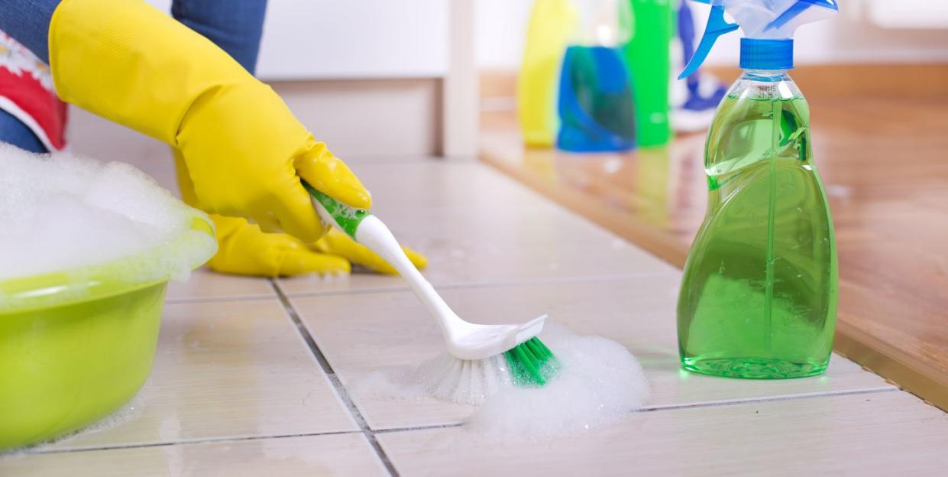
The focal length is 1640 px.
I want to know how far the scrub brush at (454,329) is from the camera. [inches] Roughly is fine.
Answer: 39 inches
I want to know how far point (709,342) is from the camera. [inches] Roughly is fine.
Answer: 40 inches
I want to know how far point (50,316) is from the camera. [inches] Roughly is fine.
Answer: 34 inches
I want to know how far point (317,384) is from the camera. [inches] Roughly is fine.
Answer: 40 inches
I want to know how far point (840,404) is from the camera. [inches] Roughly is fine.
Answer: 39 inches
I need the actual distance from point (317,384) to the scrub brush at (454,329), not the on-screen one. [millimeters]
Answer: 94 millimeters
